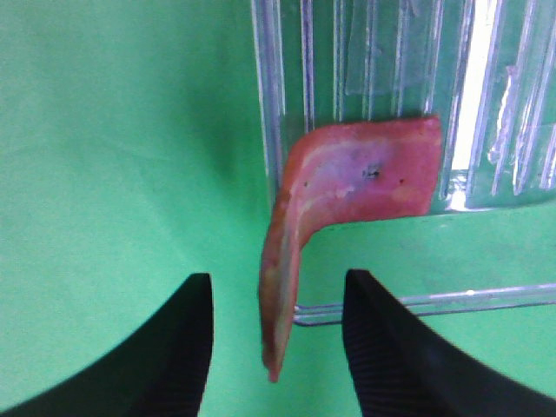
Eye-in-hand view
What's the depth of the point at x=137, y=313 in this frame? Approximately 201 mm.
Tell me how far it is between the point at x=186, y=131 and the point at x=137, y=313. About 94 mm apart.
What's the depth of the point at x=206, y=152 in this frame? Close to 166 mm.
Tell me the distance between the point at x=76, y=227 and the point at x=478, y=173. 166 mm or so.
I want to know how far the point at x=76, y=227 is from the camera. About 177 mm from the camera.
